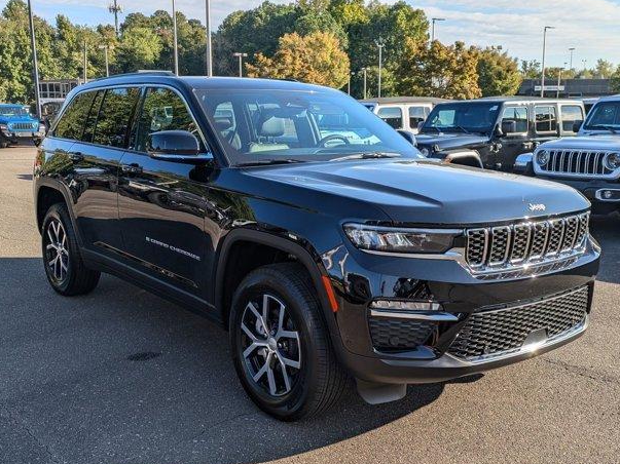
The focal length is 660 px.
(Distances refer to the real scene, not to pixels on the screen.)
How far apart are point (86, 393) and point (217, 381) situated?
77 cm

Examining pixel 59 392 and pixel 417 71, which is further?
pixel 417 71

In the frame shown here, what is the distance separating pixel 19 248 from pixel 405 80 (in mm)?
38826

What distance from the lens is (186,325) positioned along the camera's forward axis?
16.6 ft

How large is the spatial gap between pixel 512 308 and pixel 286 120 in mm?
2022

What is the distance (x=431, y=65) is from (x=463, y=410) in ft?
135

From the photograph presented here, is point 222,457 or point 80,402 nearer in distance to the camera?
point 222,457

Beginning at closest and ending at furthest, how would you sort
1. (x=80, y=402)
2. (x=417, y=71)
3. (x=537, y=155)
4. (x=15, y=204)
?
1. (x=80, y=402)
2. (x=537, y=155)
3. (x=15, y=204)
4. (x=417, y=71)

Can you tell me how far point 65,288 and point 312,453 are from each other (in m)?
3.38

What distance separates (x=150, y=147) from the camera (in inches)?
175

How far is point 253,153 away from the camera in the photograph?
3996 millimetres

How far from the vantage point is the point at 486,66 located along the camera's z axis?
202 feet

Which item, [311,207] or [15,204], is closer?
[311,207]

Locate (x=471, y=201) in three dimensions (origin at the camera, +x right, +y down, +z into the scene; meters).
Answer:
(0.77, -0.14, 3.12)

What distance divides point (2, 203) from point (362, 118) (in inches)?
351

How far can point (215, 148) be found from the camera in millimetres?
3919

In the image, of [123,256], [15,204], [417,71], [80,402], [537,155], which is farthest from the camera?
[417,71]

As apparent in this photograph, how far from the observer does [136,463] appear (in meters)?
3.12

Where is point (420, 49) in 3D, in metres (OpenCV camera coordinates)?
(7.19, -11.93, 42.82)

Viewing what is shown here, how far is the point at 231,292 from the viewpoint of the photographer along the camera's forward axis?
153 inches

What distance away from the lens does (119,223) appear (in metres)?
4.79

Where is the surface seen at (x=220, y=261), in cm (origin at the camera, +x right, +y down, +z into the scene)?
(-51, 17, 376)

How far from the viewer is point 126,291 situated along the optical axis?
6.03 meters
